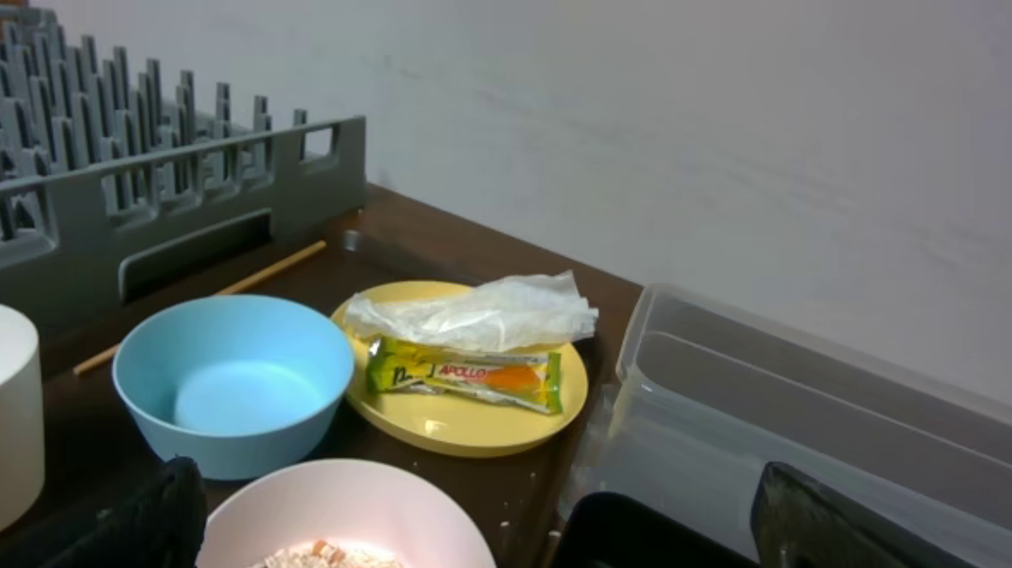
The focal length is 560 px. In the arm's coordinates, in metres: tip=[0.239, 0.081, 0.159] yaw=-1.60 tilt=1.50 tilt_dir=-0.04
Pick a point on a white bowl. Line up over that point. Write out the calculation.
White bowl: pixel (349, 549)
Where the gripper would land: below the picture
Offset right in the picture ≈ -0.032 m
Offset up in the picture ≈ 0.101 m
Picture right, in the arm's axes = (cos(yaw), sin(yaw)) = (cos(-1.60), sin(-1.60)) = (-0.029, -1.000)
Picture up, in the arm's axes = (-sin(yaw), cos(yaw)) = (1.000, -0.029)
Move = offset right × picture right + offset up × picture up = -0.032 × (-0.029, -1.000) + 0.101 × (1.000, -0.029) = (0.102, 0.029) m
New position = tip + move = (0.239, 0.081) + (0.102, 0.029) = (0.341, 0.110) m
Distance to move = √(0.102² + 0.029²) = 0.106 m
Already lined up (within 0.02 m)? 0.106 ≥ 0.02, so no
